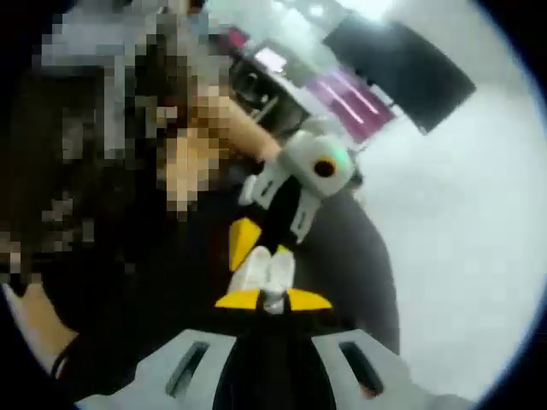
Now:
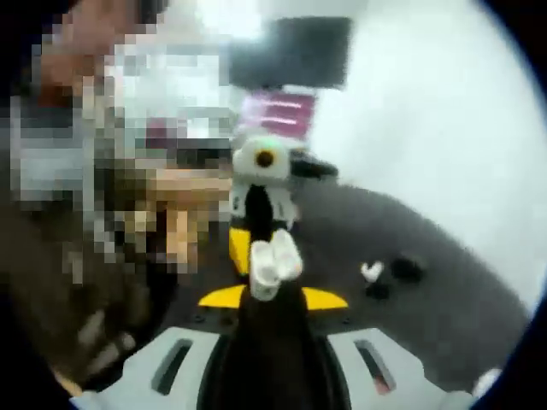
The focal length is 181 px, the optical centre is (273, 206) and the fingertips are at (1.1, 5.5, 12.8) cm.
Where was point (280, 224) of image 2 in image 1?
[293, 237]
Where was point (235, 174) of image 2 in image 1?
[284, 154]
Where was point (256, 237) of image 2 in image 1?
[264, 242]
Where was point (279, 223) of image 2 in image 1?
[292, 236]
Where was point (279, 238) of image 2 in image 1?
[283, 259]
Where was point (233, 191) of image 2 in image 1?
[272, 171]
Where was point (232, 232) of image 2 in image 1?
[245, 221]
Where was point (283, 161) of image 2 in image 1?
[337, 182]
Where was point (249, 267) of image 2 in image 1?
[239, 267]
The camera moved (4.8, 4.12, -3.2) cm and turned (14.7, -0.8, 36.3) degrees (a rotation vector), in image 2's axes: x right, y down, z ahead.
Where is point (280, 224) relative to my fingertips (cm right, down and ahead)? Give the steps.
Same point in image 1: (293, 237)
Lens distortion: small
Without the rotation = (293, 237) rotated by (-14.7, 0.8, -36.3) degrees = (327, 264)
Disparity in x = 327 - 280 = 47 px
Pixels from centre = 327 - 273 = 54 px
Depth = (focal length * move right - pixels from centre * move ahead) / disparity = (181 * 4.8 - 54 * (-3.2)) / 47 = (868.8 - (-172.8)) / 47 = 1041.6 / 47 = 22.2 cm
Right of the camera = (x - centre x) * depth / focal length = (280 - 273) * 22.2 / 181 = 0.9 cm
Down from the camera = (y - centre y) * depth / focal length = (224 - 206) * 22.2 / 181 = 2.2 cm
Offset = (right, down, depth) - fingertips = (0.9, 2.2, 22.2) - (1.1, 5.5, 12.8) = (-0.2, -3.3, 9.4) cm
Between the fingers? no
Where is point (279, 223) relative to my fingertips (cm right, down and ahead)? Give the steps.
Same point in image 1: (292, 236)
Lens distortion: small
Without the rotation = (292, 236) rotated by (-14.7, 0.8, -36.3) degrees = (326, 264)
Disparity in x = 326 - 279 = 47 px
Pixels from centre = 326 - 273 = 53 px
Depth = (focal length * move right - pixels from centre * move ahead) / disparity = (181 * 4.8 - 53 * (-3.2)) / 47 = (868.8 - (-169.6)) / 47 = 1038.4 / 47 = 22.1 cm
Right of the camera = (x - centre x) * depth / focal length = (279 - 273) * 22.1 / 181 = 0.7 cm
Down from the camera = (y - centre y) * depth / focal length = (223 - 206) * 22.1 / 181 = 2.1 cm
Offset = (right, down, depth) - fingertips = (0.7, 2.1, 22.1) - (1.1, 5.5, 12.8) = (-0.4, -3.4, 9.3) cm
Between the fingers? no
